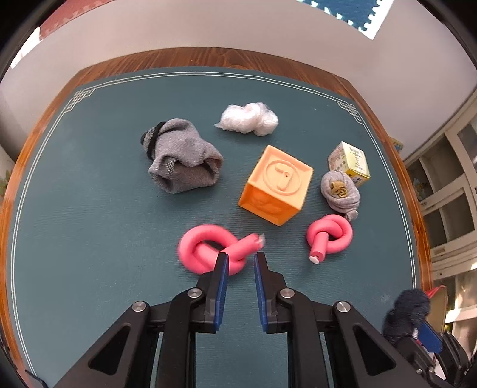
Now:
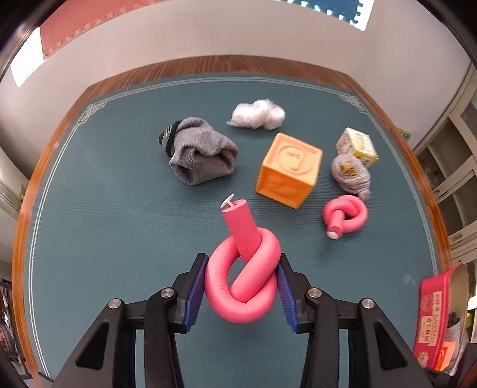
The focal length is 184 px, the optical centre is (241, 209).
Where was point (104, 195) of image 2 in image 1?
[83, 196]
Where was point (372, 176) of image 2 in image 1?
[362, 196]
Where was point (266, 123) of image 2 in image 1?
[256, 129]
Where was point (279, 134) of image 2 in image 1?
[268, 147]
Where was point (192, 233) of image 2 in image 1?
[169, 246]
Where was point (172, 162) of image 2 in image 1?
[151, 170]
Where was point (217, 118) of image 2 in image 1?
[206, 117]
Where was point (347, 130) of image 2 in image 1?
[342, 144]
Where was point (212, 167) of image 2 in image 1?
[193, 177]
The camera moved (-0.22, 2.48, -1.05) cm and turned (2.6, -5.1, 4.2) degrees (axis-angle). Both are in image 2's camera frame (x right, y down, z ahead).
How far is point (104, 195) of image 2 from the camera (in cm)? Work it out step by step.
In image 1: (83, 196)
Lens distortion: too large to triangulate
Depth by eye ≈ 20.1 cm
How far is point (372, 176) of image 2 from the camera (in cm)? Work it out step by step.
In image 1: (362, 196)
Lens distortion: too large to triangulate
Depth by eye ≈ 24.8 cm
